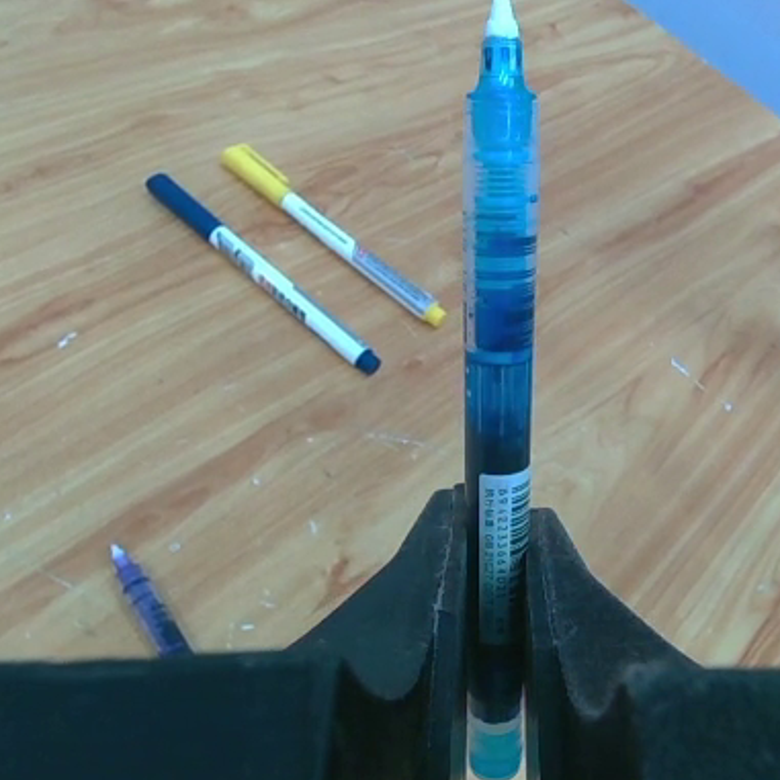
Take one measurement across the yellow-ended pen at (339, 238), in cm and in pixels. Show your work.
Actual size: about 14.0 cm
Opposite edges: (228, 149), (442, 321)
Size in the image = sqrt((442 - 228)^2 + (321 - 149)^2) = 275 px
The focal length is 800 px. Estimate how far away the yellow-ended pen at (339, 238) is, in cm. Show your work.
Depth = focal length * actual size / size in the image = 800 * 14.0 / 275 = 40.7 cm
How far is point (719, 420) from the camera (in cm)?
41.0
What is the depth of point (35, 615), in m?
0.26
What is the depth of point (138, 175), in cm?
38.2
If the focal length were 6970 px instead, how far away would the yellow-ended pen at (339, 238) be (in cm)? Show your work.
Depth = focal length * actual size / size in the image = 6970 * 14.0 / 275 = 354.8 cm
